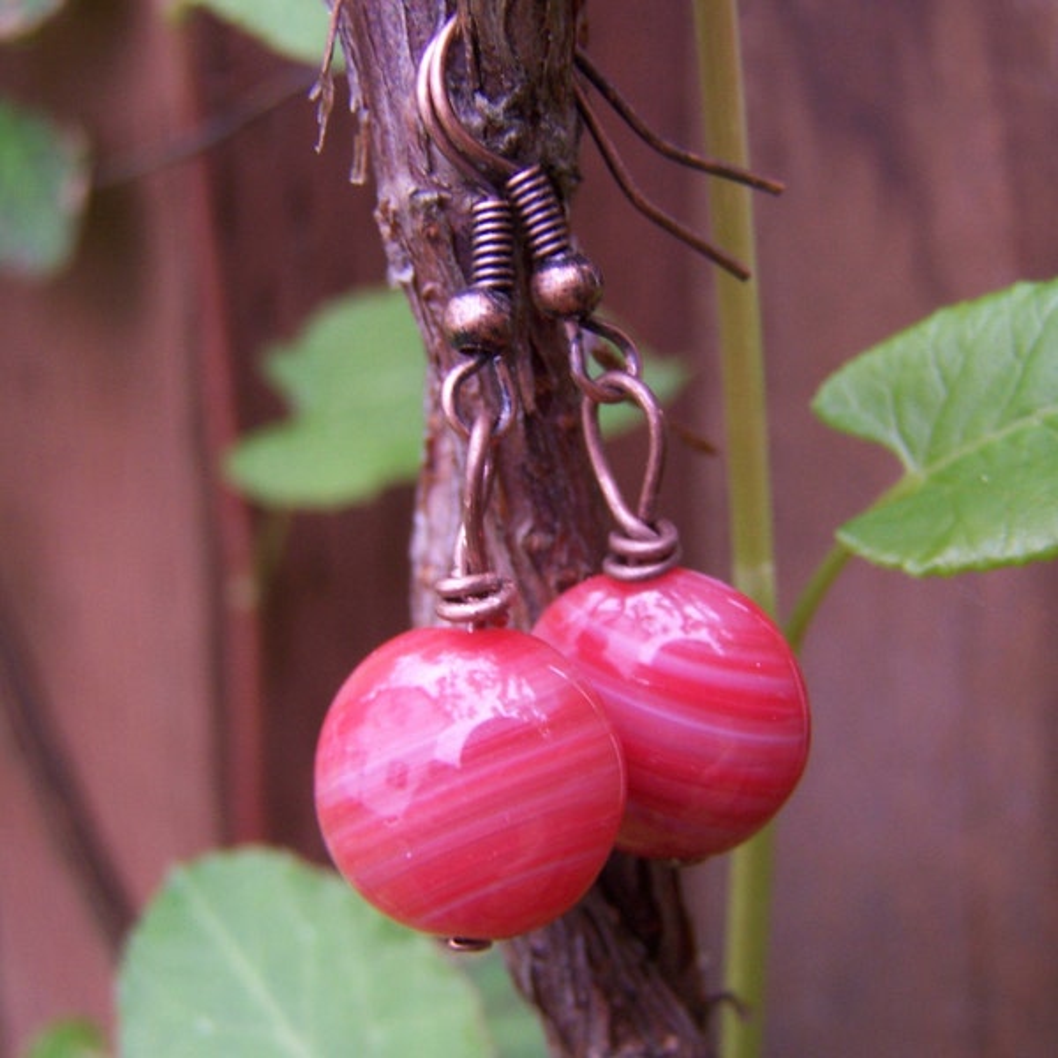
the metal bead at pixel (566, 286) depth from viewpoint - 7.7 centimetres.
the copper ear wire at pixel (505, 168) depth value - 7.8 centimetres.
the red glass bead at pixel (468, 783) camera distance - 7.2 centimetres.
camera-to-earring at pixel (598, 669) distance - 7.8 centimetres.
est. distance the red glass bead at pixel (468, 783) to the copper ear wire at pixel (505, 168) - 2.8 centimetres.
